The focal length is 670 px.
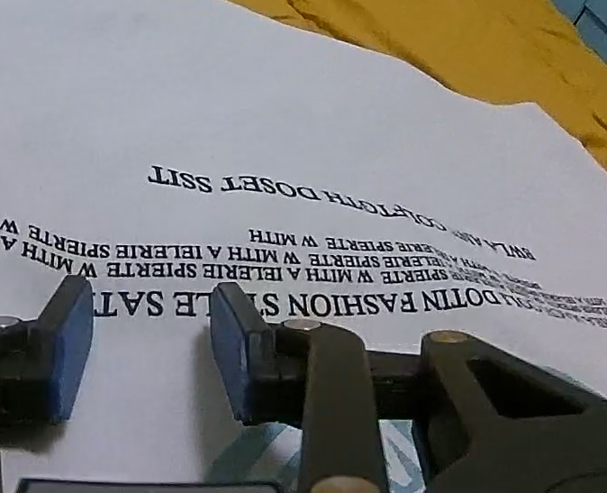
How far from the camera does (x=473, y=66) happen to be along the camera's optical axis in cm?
51.9

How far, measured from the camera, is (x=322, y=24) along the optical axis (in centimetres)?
45.1

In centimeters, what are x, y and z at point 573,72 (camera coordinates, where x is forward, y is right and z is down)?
(68.5, 30.2, -17.5)

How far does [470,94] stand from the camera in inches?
18.25

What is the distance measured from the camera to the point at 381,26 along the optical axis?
48.0cm

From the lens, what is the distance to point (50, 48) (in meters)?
0.237

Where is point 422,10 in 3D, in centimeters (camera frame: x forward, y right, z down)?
(56.8, 11.1, -20.2)

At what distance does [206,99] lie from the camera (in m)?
0.248

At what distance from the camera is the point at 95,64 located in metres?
0.241

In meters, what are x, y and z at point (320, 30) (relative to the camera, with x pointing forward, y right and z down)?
(0.448, 0.014, -0.145)

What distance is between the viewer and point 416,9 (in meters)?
0.558

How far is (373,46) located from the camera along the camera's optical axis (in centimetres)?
45.2
